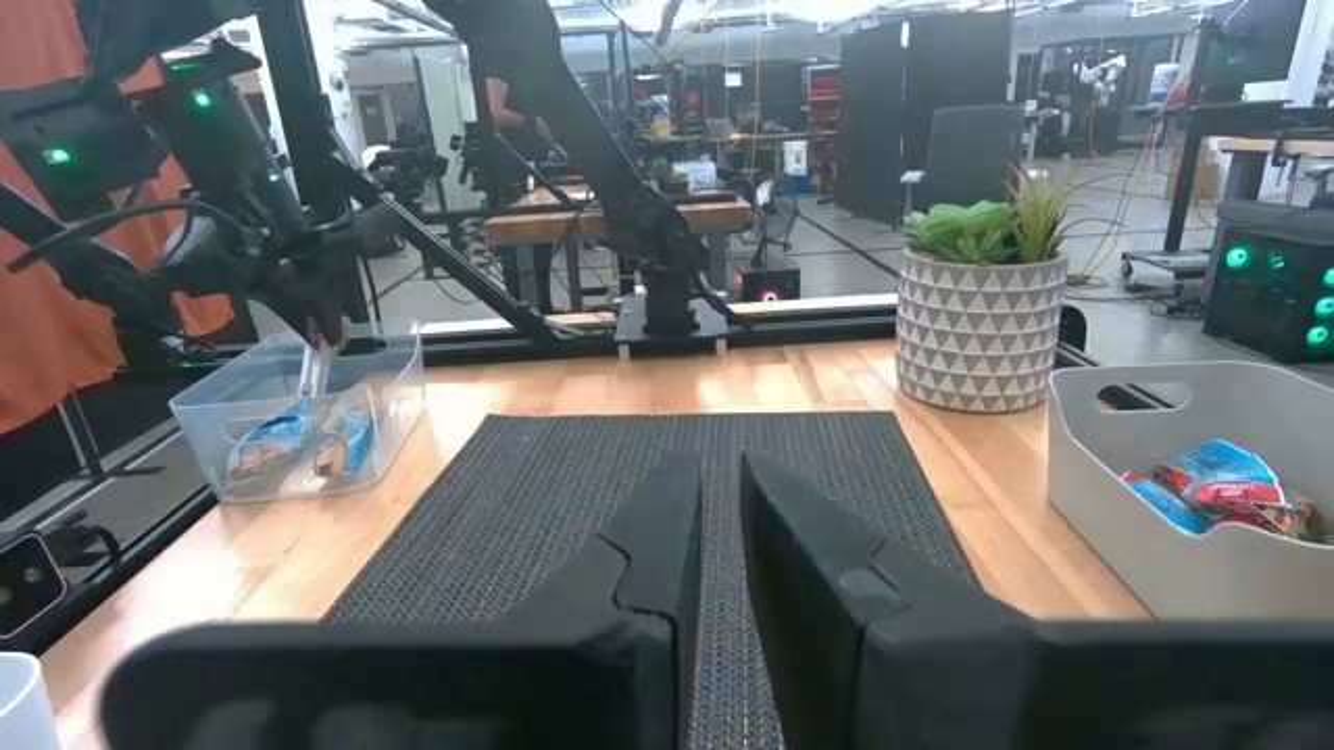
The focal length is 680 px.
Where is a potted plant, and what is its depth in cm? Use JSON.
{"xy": [984, 261], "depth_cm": 53.8}
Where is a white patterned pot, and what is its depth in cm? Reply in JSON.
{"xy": [980, 311], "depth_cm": 53.0}
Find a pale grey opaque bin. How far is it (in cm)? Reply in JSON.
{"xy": [1239, 571], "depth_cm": 27.5}
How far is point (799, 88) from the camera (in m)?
4.28
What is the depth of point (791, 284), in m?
2.83
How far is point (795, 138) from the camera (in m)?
4.38
